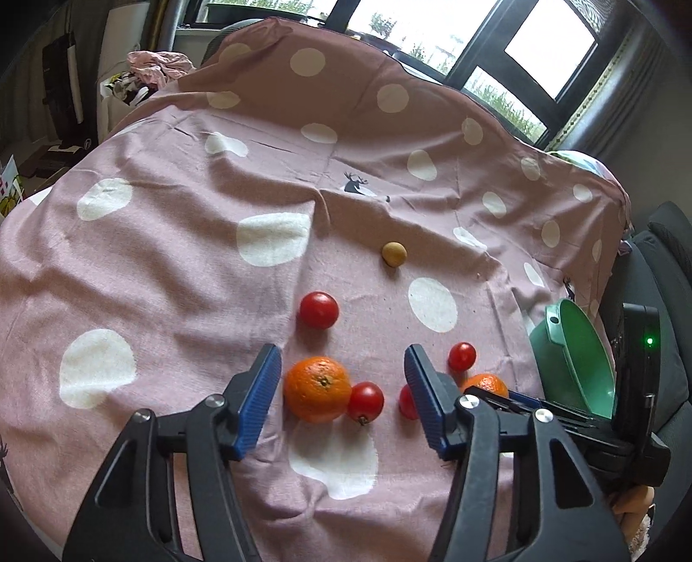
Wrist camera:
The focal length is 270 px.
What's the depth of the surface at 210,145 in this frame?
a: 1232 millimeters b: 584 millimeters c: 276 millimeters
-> c
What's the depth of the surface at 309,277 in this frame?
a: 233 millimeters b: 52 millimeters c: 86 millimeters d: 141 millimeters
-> a
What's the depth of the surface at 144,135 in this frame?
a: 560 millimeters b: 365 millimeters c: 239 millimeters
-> c
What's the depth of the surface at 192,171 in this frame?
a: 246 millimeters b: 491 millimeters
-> a
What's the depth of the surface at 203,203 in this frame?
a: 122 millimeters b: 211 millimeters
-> b
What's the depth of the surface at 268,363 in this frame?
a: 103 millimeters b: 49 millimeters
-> a
